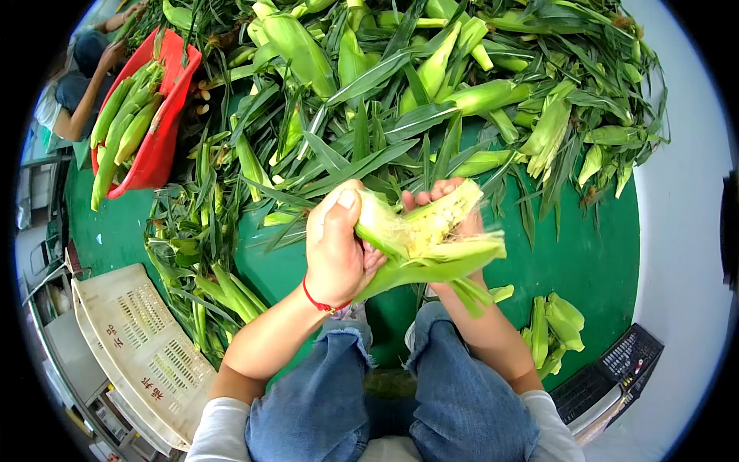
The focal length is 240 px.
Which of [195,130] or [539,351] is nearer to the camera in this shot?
[195,130]

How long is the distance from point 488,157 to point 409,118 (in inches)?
7.70

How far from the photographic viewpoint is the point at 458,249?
19.7 centimetres

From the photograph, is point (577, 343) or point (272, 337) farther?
point (577, 343)

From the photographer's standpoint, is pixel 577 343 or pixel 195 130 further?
pixel 577 343

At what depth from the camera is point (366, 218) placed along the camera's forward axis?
169 mm

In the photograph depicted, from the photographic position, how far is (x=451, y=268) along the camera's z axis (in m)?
0.19

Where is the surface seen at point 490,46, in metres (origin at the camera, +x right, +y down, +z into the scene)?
(0.231, -0.378, 0.332)

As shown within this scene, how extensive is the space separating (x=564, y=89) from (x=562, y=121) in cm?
7.5

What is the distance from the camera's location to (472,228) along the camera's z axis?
0.21m

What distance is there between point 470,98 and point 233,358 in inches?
21.75

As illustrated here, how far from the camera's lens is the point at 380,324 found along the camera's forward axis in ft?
1.89

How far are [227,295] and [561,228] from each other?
0.90 m

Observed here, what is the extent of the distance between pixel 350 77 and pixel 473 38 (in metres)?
0.24

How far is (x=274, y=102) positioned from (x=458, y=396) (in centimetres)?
58.4

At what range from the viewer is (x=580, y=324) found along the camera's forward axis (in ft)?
1.69

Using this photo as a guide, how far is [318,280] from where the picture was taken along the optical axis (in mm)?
188

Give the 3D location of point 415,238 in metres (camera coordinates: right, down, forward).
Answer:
(0.035, 0.007, 0.214)

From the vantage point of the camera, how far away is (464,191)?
7.60 inches

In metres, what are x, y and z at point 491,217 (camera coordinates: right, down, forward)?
(0.263, -0.031, 0.504)

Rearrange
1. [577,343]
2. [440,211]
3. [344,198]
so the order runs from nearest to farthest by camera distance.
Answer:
[344,198] → [440,211] → [577,343]

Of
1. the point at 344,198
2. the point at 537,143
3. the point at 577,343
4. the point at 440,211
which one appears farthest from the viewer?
the point at 577,343

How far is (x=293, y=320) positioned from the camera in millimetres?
213
